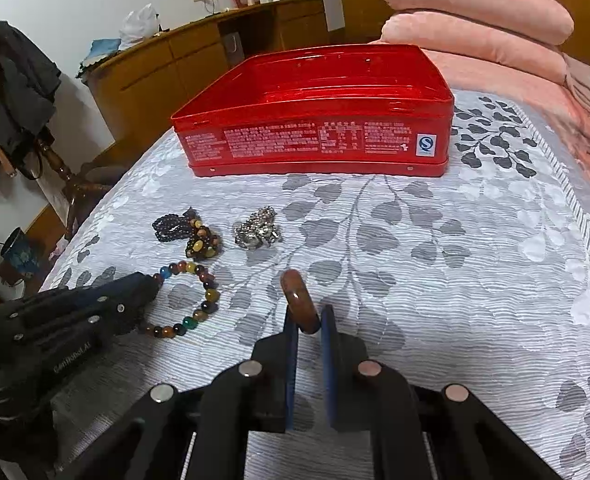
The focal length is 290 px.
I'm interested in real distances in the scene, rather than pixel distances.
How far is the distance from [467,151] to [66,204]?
5.773ft

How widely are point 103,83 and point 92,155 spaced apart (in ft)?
1.76

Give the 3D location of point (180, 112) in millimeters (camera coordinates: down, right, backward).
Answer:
(-125, -113, -244)

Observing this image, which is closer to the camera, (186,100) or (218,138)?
(218,138)

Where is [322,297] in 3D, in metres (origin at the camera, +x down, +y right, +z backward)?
(0.033, 0.015, -0.160)

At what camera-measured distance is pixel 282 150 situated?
228 mm

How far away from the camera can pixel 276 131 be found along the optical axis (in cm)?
21.4

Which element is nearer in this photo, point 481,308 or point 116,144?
point 481,308

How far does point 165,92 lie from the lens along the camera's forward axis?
1.33 meters

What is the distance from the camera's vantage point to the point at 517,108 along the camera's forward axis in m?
0.28

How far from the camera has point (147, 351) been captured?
155 millimetres

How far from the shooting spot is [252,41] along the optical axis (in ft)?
6.02

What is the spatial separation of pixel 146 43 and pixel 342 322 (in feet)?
5.46

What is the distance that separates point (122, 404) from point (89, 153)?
75.84 inches

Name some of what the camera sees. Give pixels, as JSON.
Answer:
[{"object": "brown ring", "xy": [299, 298]}]

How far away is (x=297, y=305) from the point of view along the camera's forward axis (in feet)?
0.35

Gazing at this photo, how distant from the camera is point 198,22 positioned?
1.26 meters

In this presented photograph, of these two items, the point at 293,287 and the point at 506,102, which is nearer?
the point at 293,287
